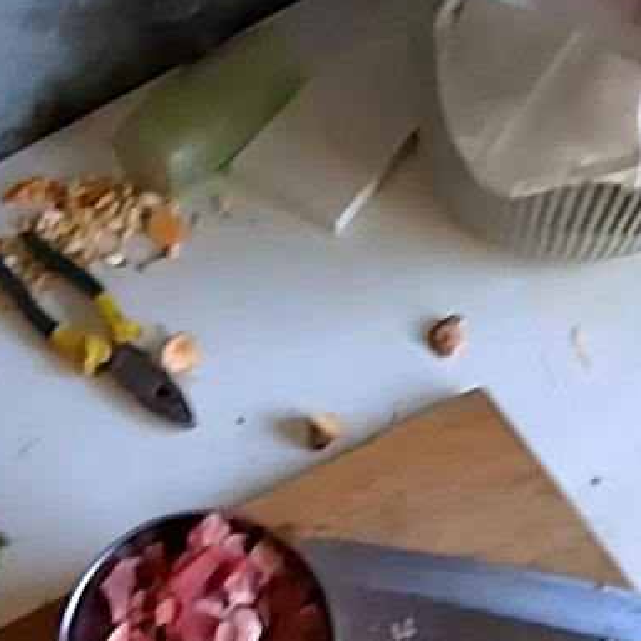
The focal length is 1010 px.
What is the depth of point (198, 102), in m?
0.711
